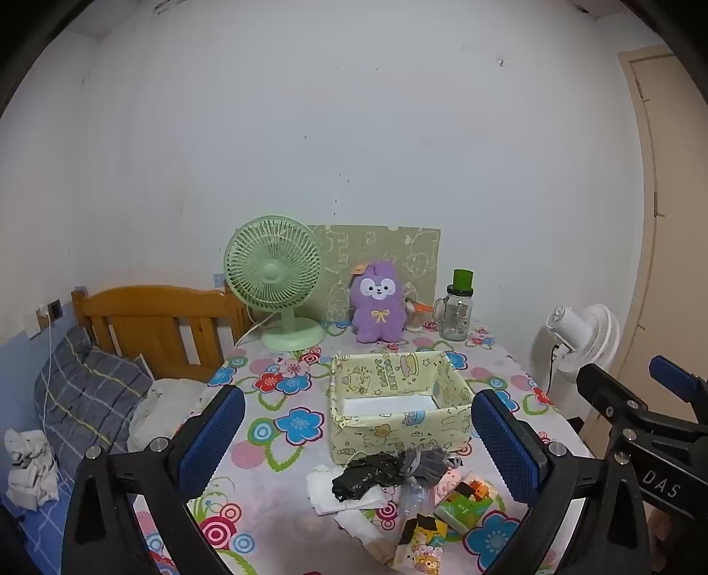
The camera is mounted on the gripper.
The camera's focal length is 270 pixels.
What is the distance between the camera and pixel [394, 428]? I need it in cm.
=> About 31.8cm
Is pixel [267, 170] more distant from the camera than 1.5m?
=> No
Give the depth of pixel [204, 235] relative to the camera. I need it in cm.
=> About 71.9cm
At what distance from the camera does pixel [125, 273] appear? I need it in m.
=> About 0.736m
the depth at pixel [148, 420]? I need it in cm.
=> About 46.7cm
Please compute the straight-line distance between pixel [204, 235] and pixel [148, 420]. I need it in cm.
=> About 55.4cm
